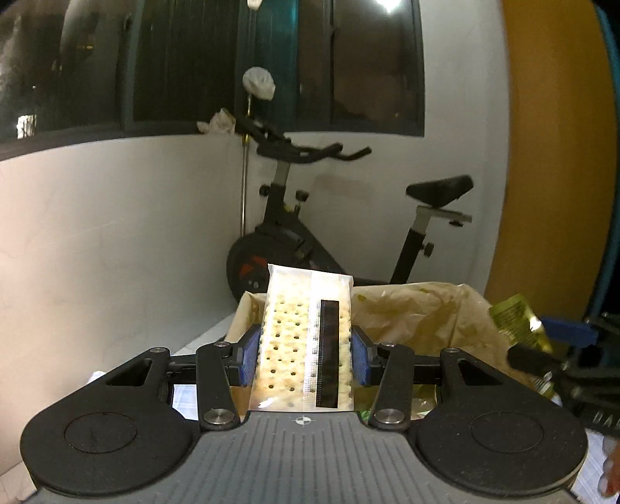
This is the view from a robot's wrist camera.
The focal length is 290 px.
If I'm looking through this camera, how far away is point (311, 113)? [m]
1.405m
Which one is less deep in the scene, point (114, 299) or the exercise bike at (306, 239)?
point (114, 299)
Could you work out the distance between point (119, 444) and the exercise bike at (306, 239)? [m]
1.154m
